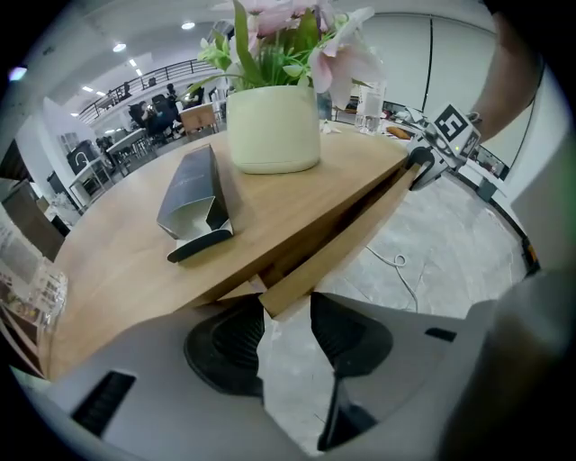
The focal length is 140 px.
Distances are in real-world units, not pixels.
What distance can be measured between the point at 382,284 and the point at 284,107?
63.2 cm

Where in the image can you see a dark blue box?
(194, 203)

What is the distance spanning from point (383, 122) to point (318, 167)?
113.05 inches

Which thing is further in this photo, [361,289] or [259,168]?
[361,289]

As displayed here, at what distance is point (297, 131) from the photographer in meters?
0.105

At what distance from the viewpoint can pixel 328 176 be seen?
0.127 meters

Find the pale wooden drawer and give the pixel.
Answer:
(360, 221)

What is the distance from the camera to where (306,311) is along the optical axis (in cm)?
43.9

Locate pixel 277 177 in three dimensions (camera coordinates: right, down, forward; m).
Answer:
(-0.009, -0.050, 0.128)

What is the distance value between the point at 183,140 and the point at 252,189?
320.0 centimetres

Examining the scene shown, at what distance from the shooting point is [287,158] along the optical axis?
11.9 centimetres

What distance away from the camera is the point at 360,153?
0.564 ft

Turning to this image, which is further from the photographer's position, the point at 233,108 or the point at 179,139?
the point at 179,139

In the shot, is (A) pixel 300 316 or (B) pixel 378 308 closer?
(B) pixel 378 308

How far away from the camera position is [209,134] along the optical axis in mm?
2131

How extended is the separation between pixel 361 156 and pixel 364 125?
0.699ft

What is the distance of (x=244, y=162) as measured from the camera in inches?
4.80

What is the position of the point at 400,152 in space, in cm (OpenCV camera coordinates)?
(22.0, -14.7, 19.4)

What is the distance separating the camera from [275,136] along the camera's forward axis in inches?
4.09
